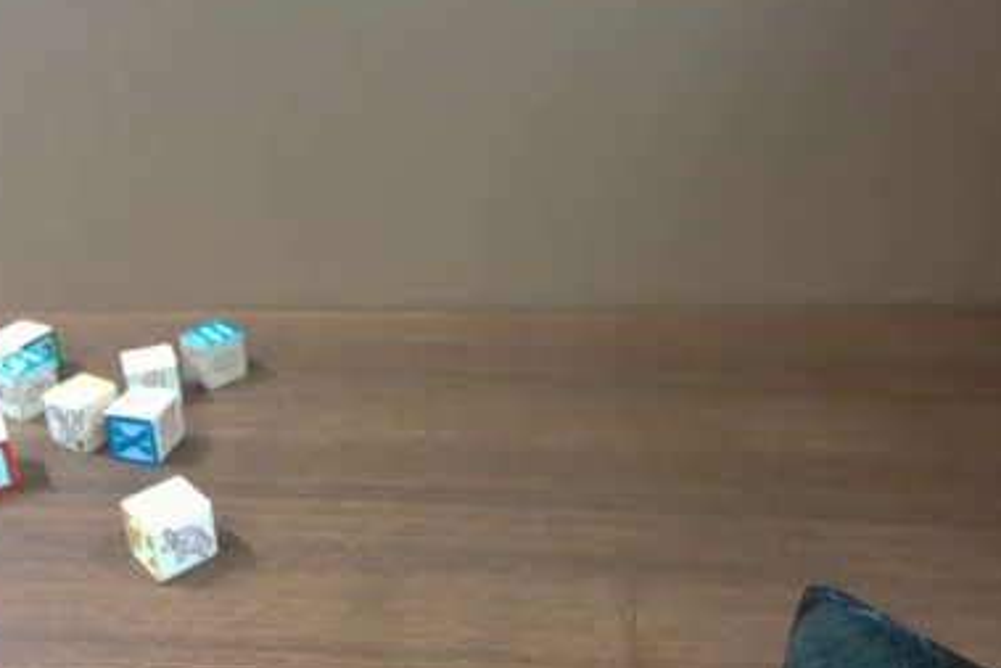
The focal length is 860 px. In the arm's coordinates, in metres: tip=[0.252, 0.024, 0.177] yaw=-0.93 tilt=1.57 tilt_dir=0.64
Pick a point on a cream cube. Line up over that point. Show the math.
Cream cube: at (80, 397)
Going straight down, the gripper lands: below the picture
Error right in the picture ~ -0.169 m
Error up in the picture ~ 0.337 m
Picture right, in the arm's axes = (cos(yaw), sin(yaw)) = (cos(-0.93), sin(-0.93)) = (0.598, -0.802)
Picture up, in the arm's axes = (-sin(yaw), cos(yaw)) = (0.802, 0.598)
Move = error right * picture right + error up * picture up = -0.169 * (0.598, -0.802) + 0.337 * (0.802, 0.598) = (0.169, 0.337) m
Goal = tip + move = (0.252, 0.024) + (0.169, 0.337) = (0.421, 0.361) m
Distance to move = sqrt(0.169**2 + 0.337**2) = 0.377 m
Lined up before the move (within 0.02 m)? 0.377 >= 0.02, so no
